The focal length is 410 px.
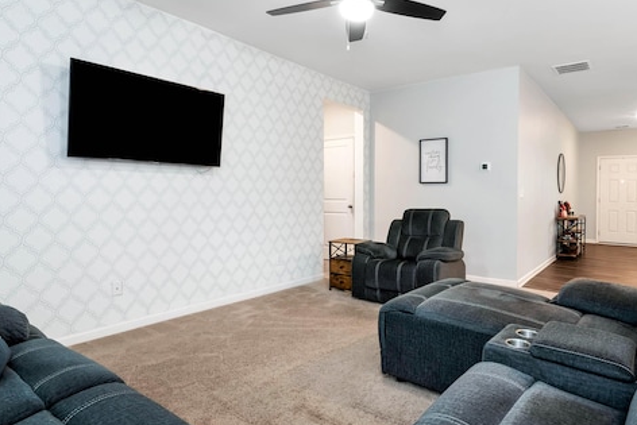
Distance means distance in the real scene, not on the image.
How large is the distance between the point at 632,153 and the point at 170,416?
1018cm

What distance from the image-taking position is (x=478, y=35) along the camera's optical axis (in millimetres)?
3668

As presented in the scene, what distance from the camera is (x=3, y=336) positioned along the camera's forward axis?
1910mm

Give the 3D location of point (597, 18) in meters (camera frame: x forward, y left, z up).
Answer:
(3.14, -2.39, 1.67)

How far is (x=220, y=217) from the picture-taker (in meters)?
4.14

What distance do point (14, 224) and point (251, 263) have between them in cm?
204

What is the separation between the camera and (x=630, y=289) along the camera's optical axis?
7.08ft

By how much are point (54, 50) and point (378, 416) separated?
323cm

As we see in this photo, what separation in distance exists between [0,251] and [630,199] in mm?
10337

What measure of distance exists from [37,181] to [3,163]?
0.70 feet

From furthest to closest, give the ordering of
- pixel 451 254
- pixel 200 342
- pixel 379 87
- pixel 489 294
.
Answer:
pixel 379 87 → pixel 451 254 → pixel 200 342 → pixel 489 294

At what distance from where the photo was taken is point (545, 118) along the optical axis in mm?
5735

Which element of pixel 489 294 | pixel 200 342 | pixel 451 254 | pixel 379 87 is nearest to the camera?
pixel 489 294

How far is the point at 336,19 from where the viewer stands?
344cm

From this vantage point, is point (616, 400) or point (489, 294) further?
point (489, 294)

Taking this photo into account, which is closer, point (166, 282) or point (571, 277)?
point (166, 282)

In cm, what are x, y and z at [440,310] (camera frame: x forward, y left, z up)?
(226, -69, -55)

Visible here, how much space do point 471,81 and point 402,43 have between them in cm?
144

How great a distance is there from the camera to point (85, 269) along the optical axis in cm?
330

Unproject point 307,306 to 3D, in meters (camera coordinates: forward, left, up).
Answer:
(4.07, 0.09, -0.92)

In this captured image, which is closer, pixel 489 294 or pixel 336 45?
pixel 489 294

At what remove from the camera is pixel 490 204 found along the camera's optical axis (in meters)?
4.82

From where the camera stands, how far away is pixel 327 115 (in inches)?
269
